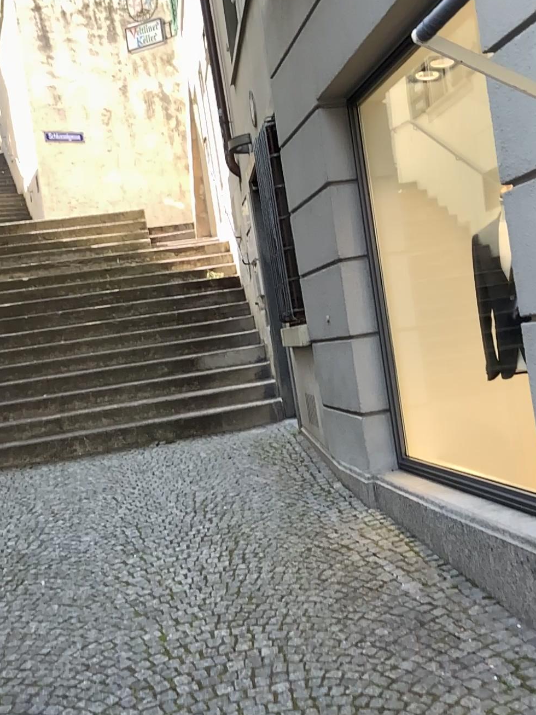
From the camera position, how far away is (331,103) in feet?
14.2

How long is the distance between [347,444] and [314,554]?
110cm

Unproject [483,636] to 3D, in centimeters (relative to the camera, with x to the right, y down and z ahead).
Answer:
(71, 91, 291)

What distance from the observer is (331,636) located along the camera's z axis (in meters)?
3.07

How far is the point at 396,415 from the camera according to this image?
4.52 meters

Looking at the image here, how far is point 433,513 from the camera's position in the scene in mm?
3631

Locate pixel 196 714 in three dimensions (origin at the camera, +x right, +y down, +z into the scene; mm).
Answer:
(-215, 1068, 2672)

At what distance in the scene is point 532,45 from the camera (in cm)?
235

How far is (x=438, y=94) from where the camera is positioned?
4.50 m

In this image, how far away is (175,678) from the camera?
2.93 m

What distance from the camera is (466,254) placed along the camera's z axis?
15.2 ft

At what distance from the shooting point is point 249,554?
408cm

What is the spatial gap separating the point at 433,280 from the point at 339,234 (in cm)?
55

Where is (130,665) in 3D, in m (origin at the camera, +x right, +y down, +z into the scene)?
(-0.47, 1.06, 3.08)
